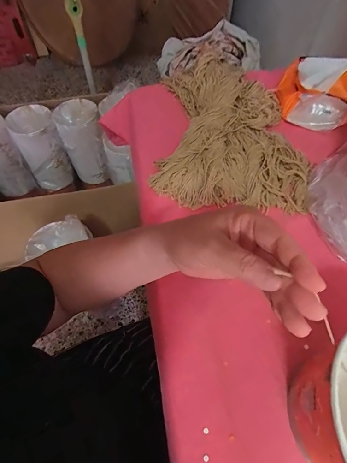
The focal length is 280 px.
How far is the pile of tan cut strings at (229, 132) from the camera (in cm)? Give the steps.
Edges: (154, 164), (311, 164)
Actual size ~ 27.0 cm
Apparent size = 311 - 154 = 157 px
Distance = focal length * actual size / apparent size = 280 * 27.0 / 157 = 48.2 cm
